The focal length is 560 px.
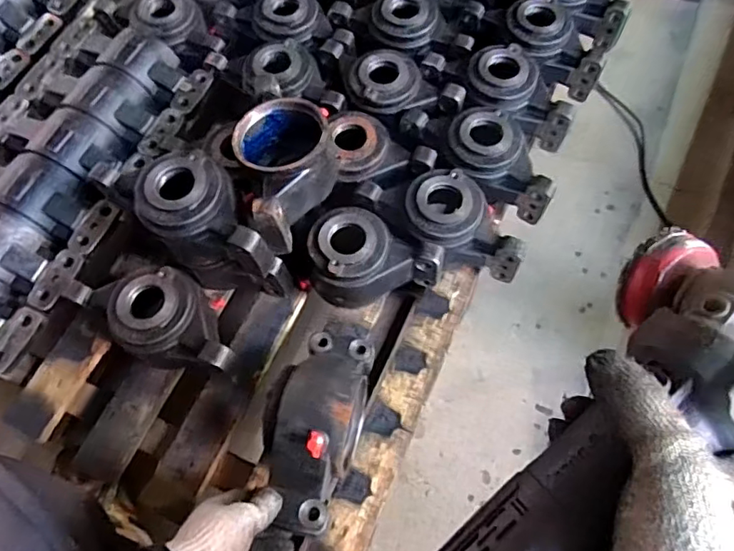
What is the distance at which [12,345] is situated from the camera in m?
0.678

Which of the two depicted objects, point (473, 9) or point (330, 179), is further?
point (473, 9)

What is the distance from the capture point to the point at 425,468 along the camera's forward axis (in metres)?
0.748

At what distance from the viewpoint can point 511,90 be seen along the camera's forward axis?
2.490ft

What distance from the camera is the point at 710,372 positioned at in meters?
0.267

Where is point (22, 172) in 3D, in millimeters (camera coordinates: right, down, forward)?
(-453, -136, 730)

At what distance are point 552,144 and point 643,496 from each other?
64.6 centimetres

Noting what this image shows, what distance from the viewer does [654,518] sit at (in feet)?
0.761

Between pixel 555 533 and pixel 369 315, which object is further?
pixel 369 315

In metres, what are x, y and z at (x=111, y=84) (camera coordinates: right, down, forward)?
(-0.365, -0.272, 0.792)

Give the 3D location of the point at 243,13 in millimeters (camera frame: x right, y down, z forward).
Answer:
(-192, -409, 867)

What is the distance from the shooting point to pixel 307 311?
33.26 inches

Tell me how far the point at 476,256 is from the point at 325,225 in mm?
197

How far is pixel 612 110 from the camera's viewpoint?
3.069ft

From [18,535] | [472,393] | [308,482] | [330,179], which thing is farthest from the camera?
[472,393]

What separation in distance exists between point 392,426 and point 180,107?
1.790 ft

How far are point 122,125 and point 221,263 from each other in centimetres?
27.8

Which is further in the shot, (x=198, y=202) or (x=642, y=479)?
(x=198, y=202)

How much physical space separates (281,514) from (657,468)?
42.0cm

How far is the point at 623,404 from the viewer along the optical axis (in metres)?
0.259

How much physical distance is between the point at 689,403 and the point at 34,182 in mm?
766

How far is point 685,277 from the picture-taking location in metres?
0.318

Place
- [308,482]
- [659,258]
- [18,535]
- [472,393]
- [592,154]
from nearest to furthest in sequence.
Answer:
[659,258], [18,535], [308,482], [472,393], [592,154]
